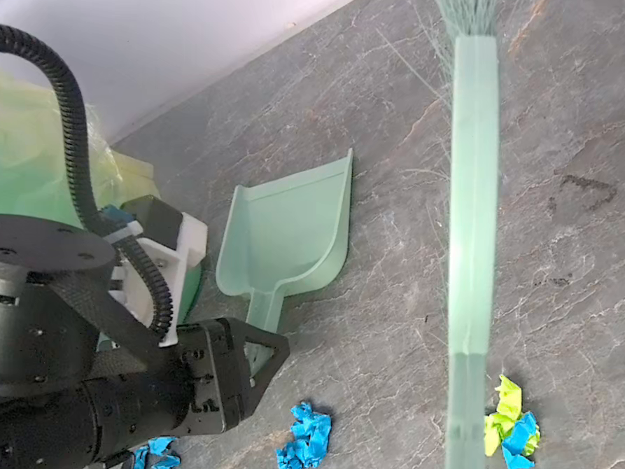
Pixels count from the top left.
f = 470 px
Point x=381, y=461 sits 34.7 cm from the camera.
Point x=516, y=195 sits 34.5 cm from the camera.
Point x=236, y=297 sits 51.0 cm from the camera.
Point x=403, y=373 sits 36.0 cm from the camera.
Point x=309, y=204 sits 48.6 cm from the camera.
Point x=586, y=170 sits 31.3 cm from the camera.
